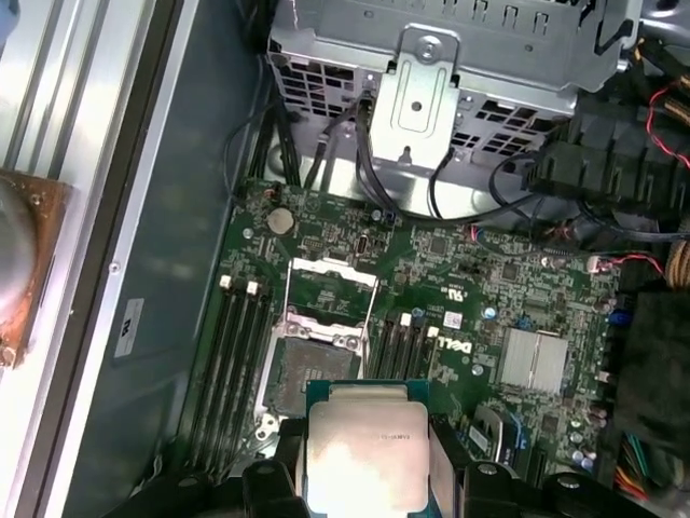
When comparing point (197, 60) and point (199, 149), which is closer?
point (197, 60)

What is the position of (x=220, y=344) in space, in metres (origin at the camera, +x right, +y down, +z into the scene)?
(-0.093, 0.062, 0.324)

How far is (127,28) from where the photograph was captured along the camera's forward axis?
0.367 metres

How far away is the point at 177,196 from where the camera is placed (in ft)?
0.770

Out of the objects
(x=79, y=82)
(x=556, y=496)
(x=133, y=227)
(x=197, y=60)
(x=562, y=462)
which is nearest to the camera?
(x=556, y=496)

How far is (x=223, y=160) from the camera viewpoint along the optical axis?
0.980 ft

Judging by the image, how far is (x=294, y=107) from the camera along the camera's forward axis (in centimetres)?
34.2

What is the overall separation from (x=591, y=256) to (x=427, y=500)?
0.849 feet

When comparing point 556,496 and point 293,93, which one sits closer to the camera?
point 556,496

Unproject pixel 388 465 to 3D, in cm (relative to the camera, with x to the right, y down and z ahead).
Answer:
(1.6, 7.0, 14.7)

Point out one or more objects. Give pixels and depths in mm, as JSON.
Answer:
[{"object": "cpu cover", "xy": [333, 290], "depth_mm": 329}]

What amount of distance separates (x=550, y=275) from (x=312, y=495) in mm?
260

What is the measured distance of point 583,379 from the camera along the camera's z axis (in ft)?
1.055

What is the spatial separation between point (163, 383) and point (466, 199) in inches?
10.41

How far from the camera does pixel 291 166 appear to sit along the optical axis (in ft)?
1.144

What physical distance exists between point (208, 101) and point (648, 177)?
27.0cm

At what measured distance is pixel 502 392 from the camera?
0.320 meters

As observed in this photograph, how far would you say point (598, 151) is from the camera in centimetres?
25.9
